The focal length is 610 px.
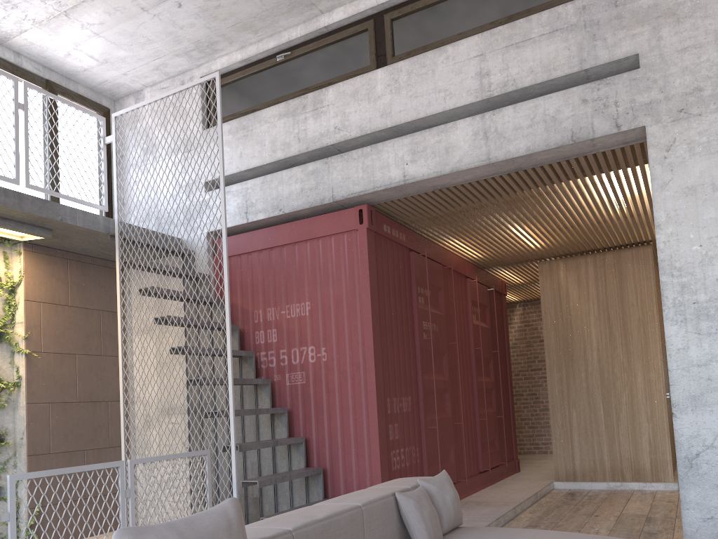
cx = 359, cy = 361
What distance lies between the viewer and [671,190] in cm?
447

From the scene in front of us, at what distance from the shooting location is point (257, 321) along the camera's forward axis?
21.0 feet

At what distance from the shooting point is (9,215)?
17.3 ft

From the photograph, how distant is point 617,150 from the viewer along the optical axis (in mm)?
5022

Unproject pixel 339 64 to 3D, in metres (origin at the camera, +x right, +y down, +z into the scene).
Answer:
(-0.19, -2.91, 6.01)

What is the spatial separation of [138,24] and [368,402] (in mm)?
4307

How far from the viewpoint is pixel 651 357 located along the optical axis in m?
8.04

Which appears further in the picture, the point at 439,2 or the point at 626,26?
the point at 439,2

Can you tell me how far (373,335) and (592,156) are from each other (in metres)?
2.41

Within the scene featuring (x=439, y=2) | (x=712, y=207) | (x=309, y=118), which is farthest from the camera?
(x=309, y=118)

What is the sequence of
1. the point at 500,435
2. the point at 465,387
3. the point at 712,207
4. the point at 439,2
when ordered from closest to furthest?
1. the point at 712,207
2. the point at 439,2
3. the point at 465,387
4. the point at 500,435

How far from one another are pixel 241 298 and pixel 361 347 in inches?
61.1

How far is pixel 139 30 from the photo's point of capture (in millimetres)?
6093

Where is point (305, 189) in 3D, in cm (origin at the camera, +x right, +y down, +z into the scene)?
(-53, -169, 603)

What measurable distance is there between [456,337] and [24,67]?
18.0 ft

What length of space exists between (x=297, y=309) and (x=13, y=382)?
2.81 metres

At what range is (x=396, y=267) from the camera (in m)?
6.39

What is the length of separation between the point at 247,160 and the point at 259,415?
2640mm

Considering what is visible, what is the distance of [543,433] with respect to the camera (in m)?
12.5

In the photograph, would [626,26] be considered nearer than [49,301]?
Yes

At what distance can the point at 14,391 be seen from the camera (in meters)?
6.01

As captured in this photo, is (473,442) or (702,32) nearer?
(702,32)

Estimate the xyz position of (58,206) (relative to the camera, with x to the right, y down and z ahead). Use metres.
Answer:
(-2.68, -1.39, 5.48)
